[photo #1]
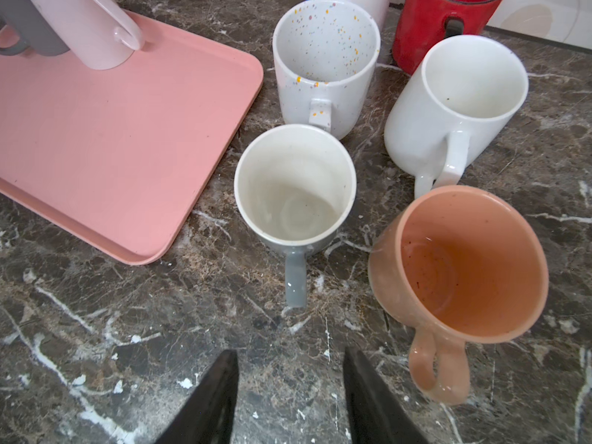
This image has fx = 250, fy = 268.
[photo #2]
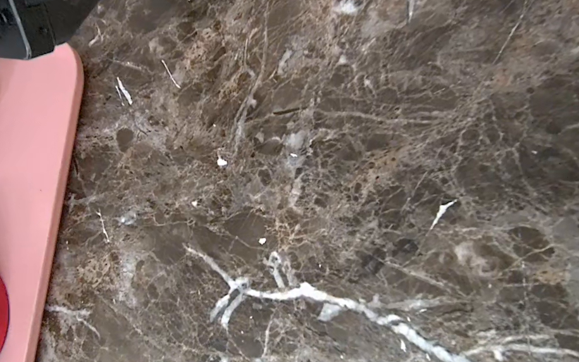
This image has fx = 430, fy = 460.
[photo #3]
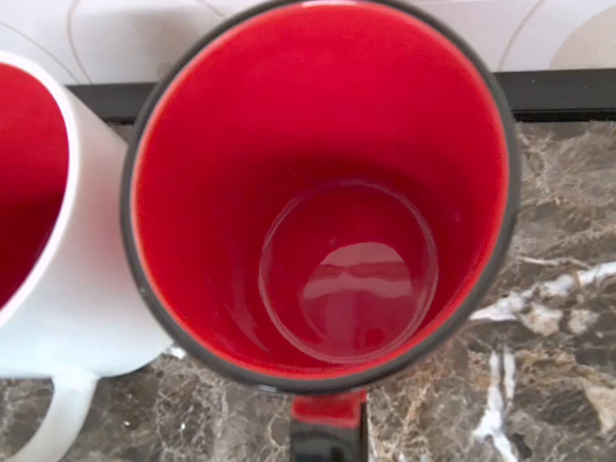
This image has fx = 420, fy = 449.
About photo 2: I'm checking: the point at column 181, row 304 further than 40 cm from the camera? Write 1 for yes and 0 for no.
0
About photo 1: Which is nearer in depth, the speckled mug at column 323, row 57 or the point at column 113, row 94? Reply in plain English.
The speckled mug at column 323, row 57 is nearer.
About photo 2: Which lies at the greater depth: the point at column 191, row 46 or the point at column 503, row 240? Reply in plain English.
That's the point at column 191, row 46.
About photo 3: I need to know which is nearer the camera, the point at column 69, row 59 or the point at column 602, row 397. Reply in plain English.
Going with the point at column 602, row 397.
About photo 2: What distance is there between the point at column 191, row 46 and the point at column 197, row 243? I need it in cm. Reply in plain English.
It's about 13.0 cm.
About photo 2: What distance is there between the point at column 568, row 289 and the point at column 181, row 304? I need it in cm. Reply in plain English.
I get 21.0 cm.
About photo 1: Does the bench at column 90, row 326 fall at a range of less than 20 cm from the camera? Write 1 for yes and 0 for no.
0
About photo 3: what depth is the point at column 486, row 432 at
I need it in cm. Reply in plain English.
I'd estimate 14.3 cm.
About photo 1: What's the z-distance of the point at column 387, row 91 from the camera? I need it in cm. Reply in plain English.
Maybe 30.4 cm.
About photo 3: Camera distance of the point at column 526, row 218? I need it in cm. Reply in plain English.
Around 16.5 cm.
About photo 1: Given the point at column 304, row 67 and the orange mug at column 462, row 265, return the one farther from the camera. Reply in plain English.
The farther one is the point at column 304, row 67.
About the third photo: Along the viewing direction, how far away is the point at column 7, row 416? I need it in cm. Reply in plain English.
About 18.3 cm from the camera.
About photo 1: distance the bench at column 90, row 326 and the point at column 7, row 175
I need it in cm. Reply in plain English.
~20.9 cm
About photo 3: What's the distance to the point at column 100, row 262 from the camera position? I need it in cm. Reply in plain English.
The depth is 11.9 cm.
